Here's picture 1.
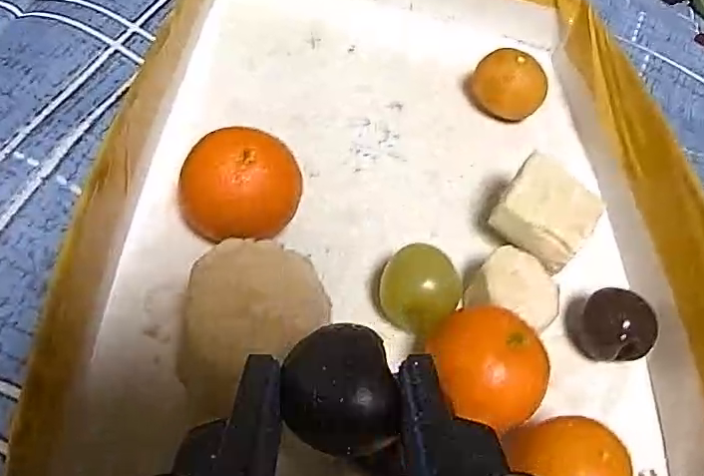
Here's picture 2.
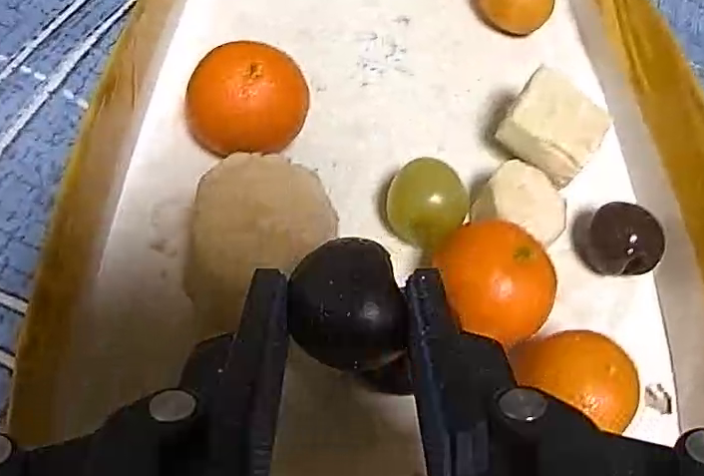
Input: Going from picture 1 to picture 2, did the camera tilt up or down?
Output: down
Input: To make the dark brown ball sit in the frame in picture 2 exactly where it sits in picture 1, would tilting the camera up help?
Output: yes
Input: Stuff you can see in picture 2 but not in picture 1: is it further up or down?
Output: down
